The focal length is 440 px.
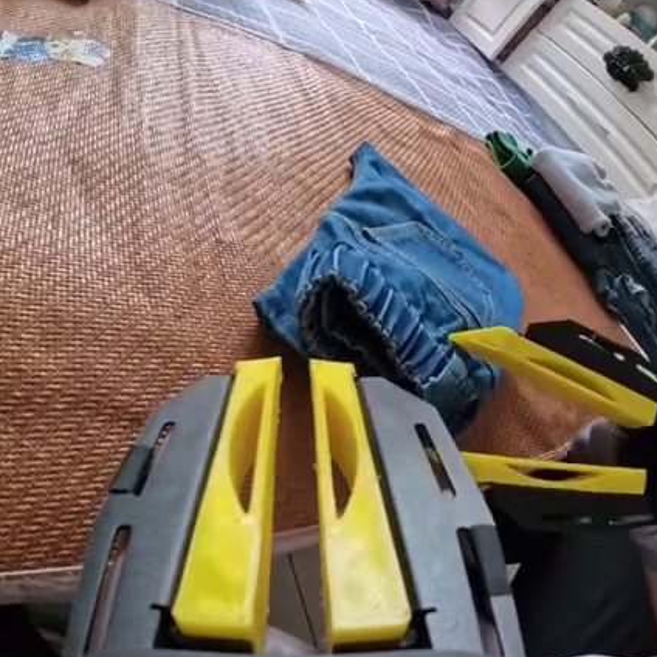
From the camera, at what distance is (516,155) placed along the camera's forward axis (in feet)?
4.934

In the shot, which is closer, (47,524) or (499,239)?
(47,524)

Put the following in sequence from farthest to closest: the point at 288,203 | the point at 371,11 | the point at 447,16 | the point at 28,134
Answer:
1. the point at 447,16
2. the point at 371,11
3. the point at 288,203
4. the point at 28,134

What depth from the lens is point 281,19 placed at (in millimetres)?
1267

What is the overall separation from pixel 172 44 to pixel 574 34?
127.67 inches

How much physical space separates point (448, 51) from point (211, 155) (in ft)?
9.796

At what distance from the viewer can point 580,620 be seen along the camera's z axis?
61.3 cm

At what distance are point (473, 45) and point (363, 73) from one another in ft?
8.887

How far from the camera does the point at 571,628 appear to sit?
61.5 centimetres

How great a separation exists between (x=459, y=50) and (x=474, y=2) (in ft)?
2.469

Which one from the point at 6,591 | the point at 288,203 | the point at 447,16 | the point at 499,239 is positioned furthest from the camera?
the point at 447,16

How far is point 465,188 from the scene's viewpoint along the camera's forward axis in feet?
3.934

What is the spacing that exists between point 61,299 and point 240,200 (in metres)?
0.304

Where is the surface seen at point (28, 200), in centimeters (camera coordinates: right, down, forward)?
(-31.3, -14.1, 38.4)

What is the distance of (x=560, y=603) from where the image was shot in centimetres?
65.1

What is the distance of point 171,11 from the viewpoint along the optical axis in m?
0.862

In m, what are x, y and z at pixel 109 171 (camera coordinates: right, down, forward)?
(-0.264, -0.196, 0.475)

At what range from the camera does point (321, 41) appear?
133.2 cm

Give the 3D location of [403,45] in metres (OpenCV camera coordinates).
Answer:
(0.424, -1.534, 2.092)

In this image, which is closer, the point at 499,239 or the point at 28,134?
the point at 28,134

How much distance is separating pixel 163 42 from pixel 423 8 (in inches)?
146.81

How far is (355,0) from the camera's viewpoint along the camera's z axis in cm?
230.1

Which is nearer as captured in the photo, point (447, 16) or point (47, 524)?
point (47, 524)
